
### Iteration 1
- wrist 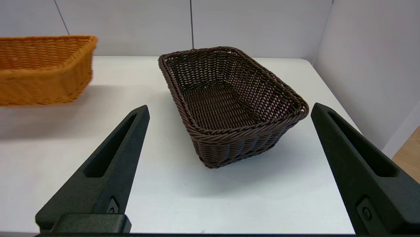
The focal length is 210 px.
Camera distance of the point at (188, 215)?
About 28.4cm.

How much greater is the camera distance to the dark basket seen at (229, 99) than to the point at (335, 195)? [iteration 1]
About 19.0cm.


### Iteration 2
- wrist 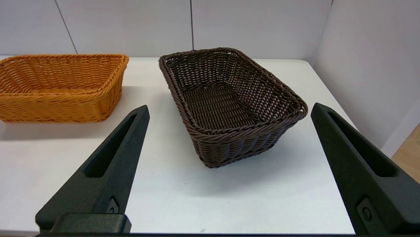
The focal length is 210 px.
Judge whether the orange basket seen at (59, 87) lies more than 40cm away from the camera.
Yes.

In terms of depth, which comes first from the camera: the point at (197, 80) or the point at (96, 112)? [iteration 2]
The point at (96, 112).

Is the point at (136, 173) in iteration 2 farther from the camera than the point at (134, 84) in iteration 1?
No.

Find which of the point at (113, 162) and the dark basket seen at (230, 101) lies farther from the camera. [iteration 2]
The dark basket seen at (230, 101).

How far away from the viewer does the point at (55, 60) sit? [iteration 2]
About 51.2cm.

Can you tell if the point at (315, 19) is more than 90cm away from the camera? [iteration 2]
No.

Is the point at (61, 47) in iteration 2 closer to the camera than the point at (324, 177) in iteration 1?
No.

